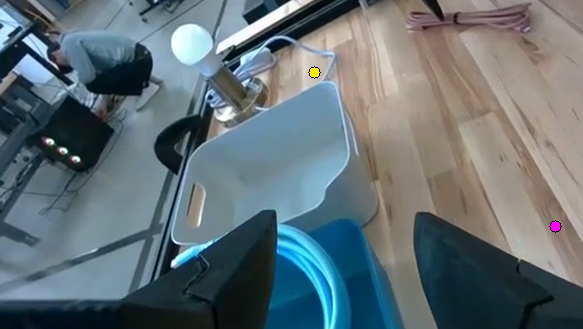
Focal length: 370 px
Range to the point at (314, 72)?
56.9 cm
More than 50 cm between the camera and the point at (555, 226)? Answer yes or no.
No
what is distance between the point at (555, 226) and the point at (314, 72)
40.1 cm
